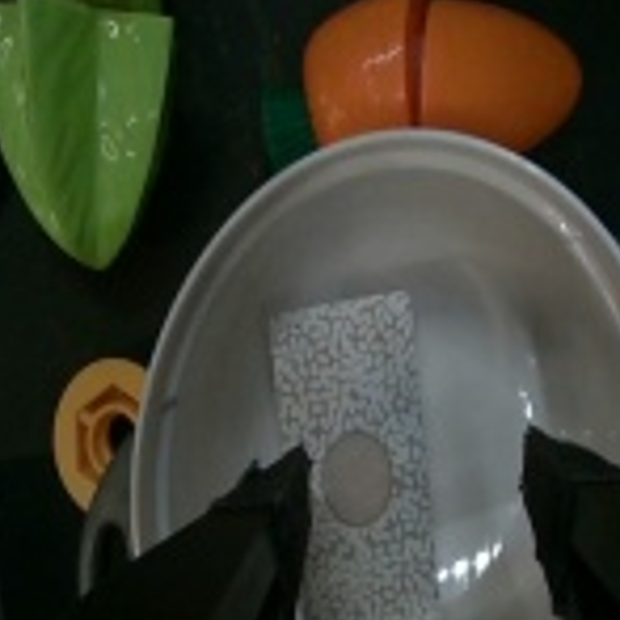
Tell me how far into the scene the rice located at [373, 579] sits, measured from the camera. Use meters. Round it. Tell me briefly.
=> Approximately 0.16 m.
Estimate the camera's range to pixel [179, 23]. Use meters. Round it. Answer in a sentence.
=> The camera is 0.20 m from pixel [179, 23].
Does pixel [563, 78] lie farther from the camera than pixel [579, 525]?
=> Yes
